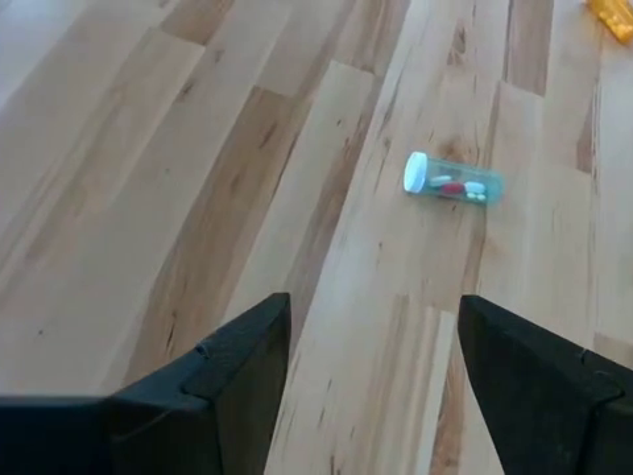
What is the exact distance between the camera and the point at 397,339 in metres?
0.25

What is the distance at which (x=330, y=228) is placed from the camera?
27.2 cm

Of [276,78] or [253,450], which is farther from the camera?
[276,78]

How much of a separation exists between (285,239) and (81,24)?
216 millimetres

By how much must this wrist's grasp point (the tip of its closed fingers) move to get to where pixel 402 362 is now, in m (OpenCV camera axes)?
(0.033, 0.052, 0.136)

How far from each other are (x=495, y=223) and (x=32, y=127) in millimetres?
306

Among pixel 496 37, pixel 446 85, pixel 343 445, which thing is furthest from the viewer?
pixel 496 37

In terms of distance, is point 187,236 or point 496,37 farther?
point 496,37

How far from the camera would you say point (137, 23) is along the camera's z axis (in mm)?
319

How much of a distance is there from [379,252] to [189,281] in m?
0.12

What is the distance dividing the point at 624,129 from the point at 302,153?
27.4 cm

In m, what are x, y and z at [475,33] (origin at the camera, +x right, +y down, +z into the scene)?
(0.138, -0.177, 0.362)

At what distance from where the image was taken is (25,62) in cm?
29.4

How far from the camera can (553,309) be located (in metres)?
0.27

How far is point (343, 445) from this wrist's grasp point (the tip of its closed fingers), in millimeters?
146

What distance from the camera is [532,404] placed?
0.237 ft

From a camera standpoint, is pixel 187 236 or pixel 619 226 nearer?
pixel 187 236

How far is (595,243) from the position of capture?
292 millimetres

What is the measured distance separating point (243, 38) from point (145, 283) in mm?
196

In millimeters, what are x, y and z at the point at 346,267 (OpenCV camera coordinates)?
(19, 18, 263)

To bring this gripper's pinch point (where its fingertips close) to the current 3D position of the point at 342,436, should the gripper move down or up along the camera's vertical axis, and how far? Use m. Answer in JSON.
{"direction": "down", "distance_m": 0.086}

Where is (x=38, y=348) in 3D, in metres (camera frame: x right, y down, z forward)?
(-0.142, 0.057, 0.227)

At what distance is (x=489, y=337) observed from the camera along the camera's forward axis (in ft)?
0.28

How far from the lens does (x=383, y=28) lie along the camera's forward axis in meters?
0.35

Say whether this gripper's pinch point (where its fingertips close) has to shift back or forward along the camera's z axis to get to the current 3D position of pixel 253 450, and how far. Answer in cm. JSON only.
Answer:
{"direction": "back", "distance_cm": 3.3}

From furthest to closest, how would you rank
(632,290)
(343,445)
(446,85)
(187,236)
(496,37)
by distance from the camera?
(496,37), (446,85), (632,290), (187,236), (343,445)

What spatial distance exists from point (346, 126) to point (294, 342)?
156mm
